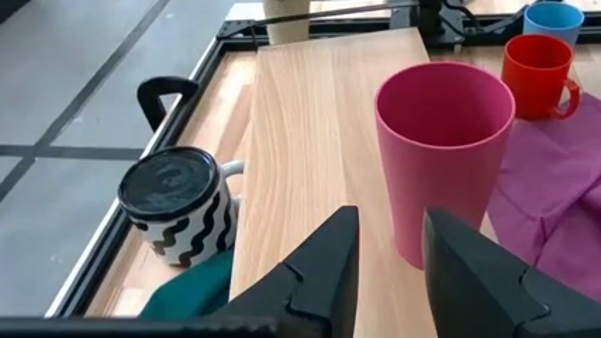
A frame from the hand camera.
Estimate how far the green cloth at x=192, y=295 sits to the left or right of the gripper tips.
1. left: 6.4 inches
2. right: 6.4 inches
1

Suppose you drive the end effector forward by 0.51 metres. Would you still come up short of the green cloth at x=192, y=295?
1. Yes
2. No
2

